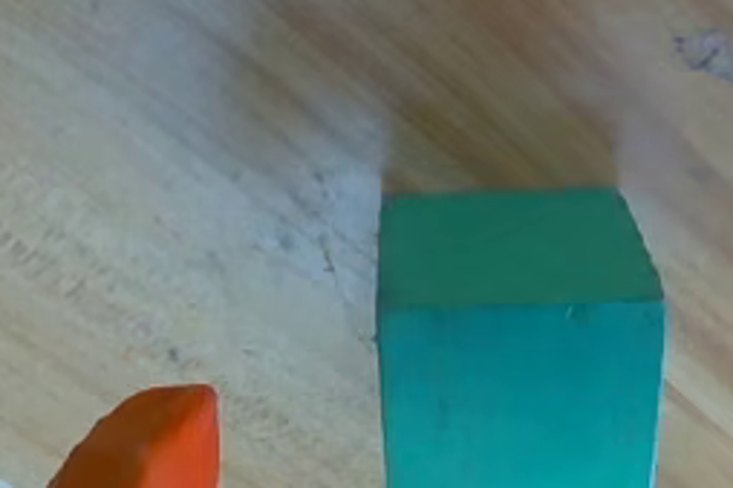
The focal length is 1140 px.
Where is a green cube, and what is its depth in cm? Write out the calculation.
Position in the image: (520, 304)
Opposite edges: (382, 365), (662, 356)
Span in the image = √((662 − 382)² + (365 − 356)²) = 280 px
Actual span ≈ 4.0 cm
Depth = focal length × actual span / span in the image = 1140 × 4.0 / 280 = 16.3 cm
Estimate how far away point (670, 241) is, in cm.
19.7
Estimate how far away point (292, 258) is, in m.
0.195
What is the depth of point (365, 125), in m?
0.184
